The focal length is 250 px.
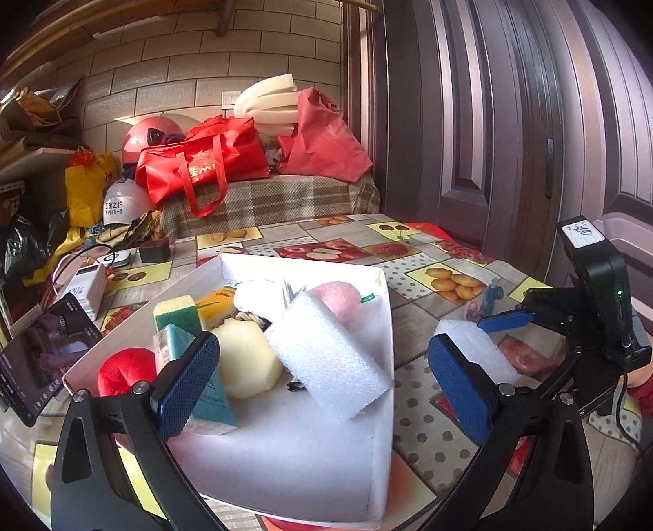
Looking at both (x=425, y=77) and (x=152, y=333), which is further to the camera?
(x=425, y=77)

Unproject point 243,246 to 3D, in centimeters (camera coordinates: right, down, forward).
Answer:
(-17.3, -4.6, 52.5)

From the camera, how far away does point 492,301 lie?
0.257m

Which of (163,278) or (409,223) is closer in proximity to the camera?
(163,278)

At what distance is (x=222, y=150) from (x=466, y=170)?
31.02 inches

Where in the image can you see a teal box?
(204, 384)

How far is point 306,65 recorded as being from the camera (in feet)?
2.962

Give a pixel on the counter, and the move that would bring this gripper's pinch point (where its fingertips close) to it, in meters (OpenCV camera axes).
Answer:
(420,433), offset (0.074, 0.091, 0.019)

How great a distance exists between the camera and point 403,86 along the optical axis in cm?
74.6

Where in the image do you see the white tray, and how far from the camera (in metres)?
(340, 469), 0.124 metres

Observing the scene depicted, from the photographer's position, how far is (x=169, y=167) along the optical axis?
57.9cm

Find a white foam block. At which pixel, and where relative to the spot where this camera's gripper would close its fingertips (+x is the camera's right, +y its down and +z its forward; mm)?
(327, 360), offset (3, 25, 25)

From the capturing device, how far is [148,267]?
1.376 feet

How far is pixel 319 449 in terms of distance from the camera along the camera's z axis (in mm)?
140

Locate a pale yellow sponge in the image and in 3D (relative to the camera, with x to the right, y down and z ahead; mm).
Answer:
(249, 360), at (-56, 71, 178)

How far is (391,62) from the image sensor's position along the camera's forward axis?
0.691 m

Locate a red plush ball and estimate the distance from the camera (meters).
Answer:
(123, 372), 0.123 meters

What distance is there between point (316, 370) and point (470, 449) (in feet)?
0.453

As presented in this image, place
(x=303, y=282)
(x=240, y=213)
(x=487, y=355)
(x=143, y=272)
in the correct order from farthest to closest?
1. (x=240, y=213)
2. (x=143, y=272)
3. (x=303, y=282)
4. (x=487, y=355)

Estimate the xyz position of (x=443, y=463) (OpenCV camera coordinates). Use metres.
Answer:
(0.085, 0.139, 0.122)

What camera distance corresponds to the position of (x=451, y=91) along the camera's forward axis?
0.664 m

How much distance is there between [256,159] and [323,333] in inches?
27.37

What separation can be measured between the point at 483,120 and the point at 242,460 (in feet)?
3.162
